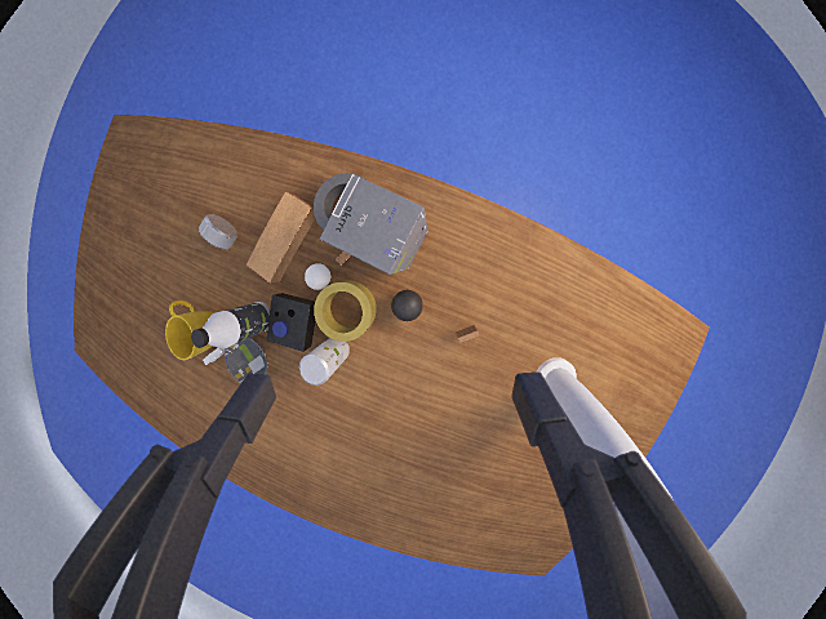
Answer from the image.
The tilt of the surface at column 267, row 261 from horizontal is 0°.
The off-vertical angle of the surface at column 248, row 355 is 89°.
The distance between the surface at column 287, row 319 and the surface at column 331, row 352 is 123 millimetres.
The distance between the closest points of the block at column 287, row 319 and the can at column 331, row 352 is 28 millimetres.
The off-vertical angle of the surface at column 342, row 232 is 90°.
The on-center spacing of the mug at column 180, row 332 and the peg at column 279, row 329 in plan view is 225 millimetres.
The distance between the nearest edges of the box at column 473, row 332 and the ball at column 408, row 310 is 76 millimetres.
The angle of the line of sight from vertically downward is 9°.
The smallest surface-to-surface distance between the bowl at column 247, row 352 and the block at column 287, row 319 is 28 millimetres.
